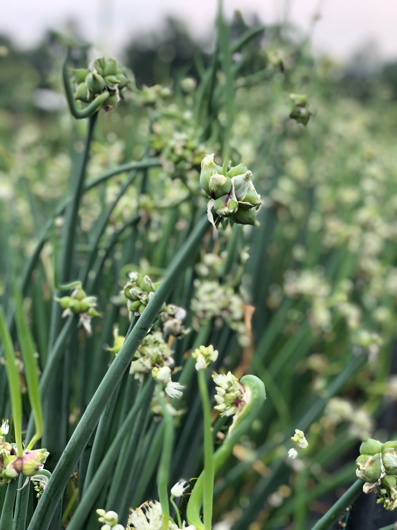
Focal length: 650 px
farther one between the spot at pixel <88, 424> and the flower umbel at <151, 355>: flower umbel at <151, 355>
estimated depth of the bulbil cluster at <230, 192> (cm): 34.2
estimated depth of the spot at pixel <247, 215> (cm): 34.2
the spot at pixel <88, 424>–the flower umbel at <151, 355> distance (cm): 7.0
nearer of the green bulbil at <208, 172> and the spot at pixel <104, 74>: green bulbil at <208, 172>
